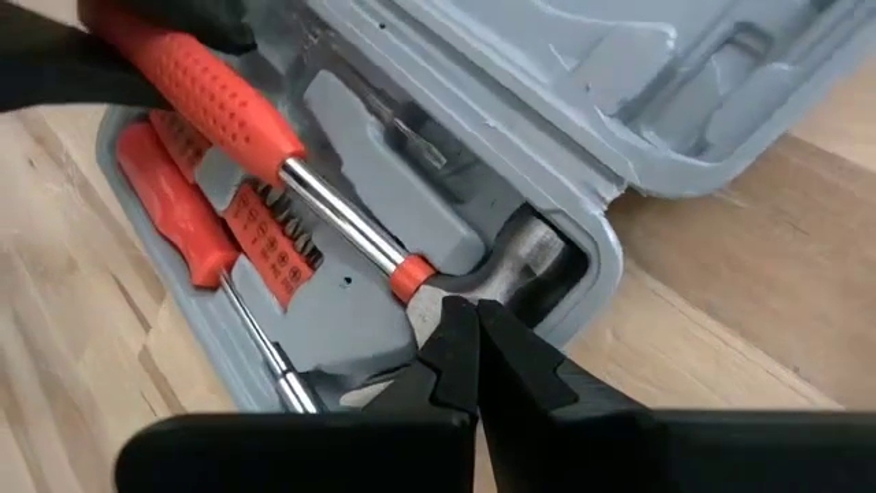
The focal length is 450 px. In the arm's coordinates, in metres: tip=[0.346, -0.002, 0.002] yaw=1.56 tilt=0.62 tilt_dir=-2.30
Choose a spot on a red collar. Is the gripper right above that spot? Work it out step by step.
Red collar: at (409, 280)
Spot straight below the gripper: (502, 318)
Offset right in the image: about -0.017 m
Offset up in the image: about 0.010 m
Image right, in the arm's axes = (cos(yaw), sin(yaw)) = (cos(1.56), sin(1.56)) = (0.011, 1.000)
Image up, in the arm's axes = (-sin(yaw), cos(yaw)) = (-1.000, 0.011)
Move = offset right * image right + offset up * image up = -0.017 * (0.011, 1.000) + 0.010 * (-1.000, 0.011) = (-0.010, -0.017) m
New position = tip + move = (0.346, -0.002) + (-0.010, -0.017) = (0.336, -0.019) m
Length of the move = sqrt((-0.010)^2 + (-0.017)^2) = 0.01972 m
Lined up (within 0.02 m)? 0.01972 < 0.02, so yes
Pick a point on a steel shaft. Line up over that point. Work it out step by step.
Steel shaft: at (342, 218)
Spot straight below the gripper: (502, 318)
Offset right in the image: about -0.037 m
Offset up in the image: about 0.027 m
Image right, in the arm's axes = (cos(yaw), sin(yaw)) = (cos(1.56), sin(1.56)) = (0.011, 1.000)
Image up, in the arm's axes = (-sin(yaw), cos(yaw)) = (-1.000, 0.011)
Move = offset right * image right + offset up * image up = -0.037 * (0.011, 1.000) + 0.027 * (-1.000, 0.011) = (-0.027, -0.037) m
New position = tip + move = (0.346, -0.002) + (-0.027, -0.037) = (0.319, -0.039) m
Length of the move = sqrt((-0.027)^2 + (-0.037)^2) = 0.046 m
Lined up before moving (within 0.02 m)? 0.046 >= 0.02, so no
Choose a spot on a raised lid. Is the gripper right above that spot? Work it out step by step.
Raised lid: at (685, 82)
Spot straight below the gripper: (502, 318)
Offset right in the image: about 0.044 m
Offset up in the image: about 0.054 m
Image right, in the arm's axes = (cos(yaw), sin(yaw)) = (cos(1.56), sin(1.56)) = (0.011, 1.000)
Image up, in the arm's axes = (-sin(yaw), cos(yaw)) = (-1.000, 0.011)
Move = offset right * image right + offset up * image up = 0.044 * (0.011, 1.000) + 0.054 * (-1.000, 0.011) = (-0.054, 0.045) m
New position = tip + move = (0.346, -0.002) + (-0.054, 0.045) = (0.292, 0.043) m
Length of the move = sqrt((-0.054)^2 + 0.045^2) = 0.070 m
Lined up (within 0.02 m)? 0.070 >= 0.02, so no
